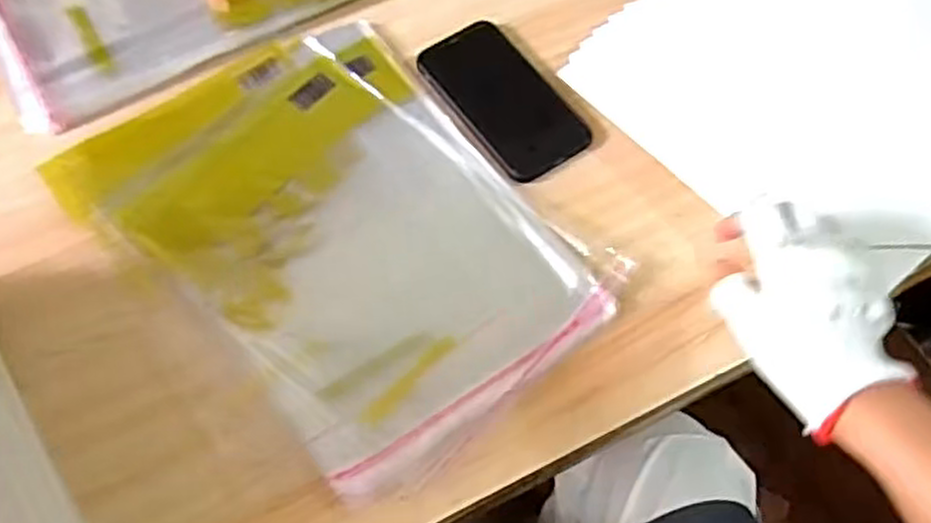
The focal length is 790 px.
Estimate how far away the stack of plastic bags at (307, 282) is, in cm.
58.1
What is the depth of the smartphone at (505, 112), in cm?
61.6
